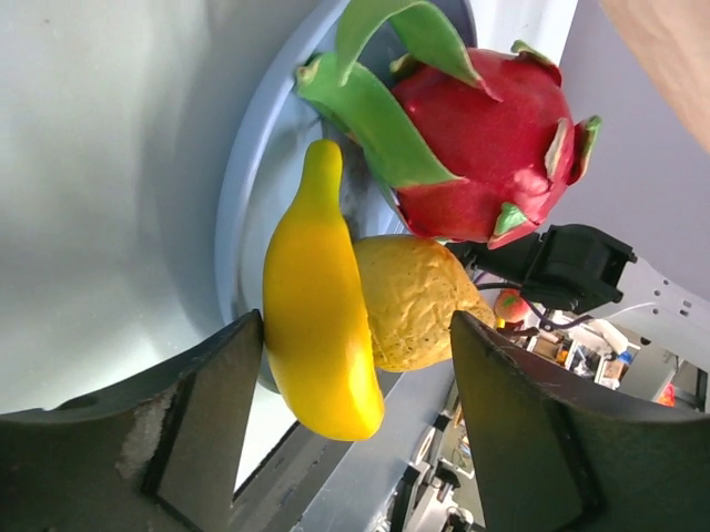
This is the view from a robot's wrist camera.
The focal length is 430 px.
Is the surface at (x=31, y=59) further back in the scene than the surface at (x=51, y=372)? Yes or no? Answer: no
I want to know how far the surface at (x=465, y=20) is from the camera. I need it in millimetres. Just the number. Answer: 198
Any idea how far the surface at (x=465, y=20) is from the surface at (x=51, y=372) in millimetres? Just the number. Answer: 215
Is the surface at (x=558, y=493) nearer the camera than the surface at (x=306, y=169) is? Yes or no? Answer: yes
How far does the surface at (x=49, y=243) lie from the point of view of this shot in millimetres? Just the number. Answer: 108
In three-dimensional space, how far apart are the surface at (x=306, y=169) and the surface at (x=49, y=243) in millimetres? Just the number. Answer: 78
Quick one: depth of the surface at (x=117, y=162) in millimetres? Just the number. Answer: 115
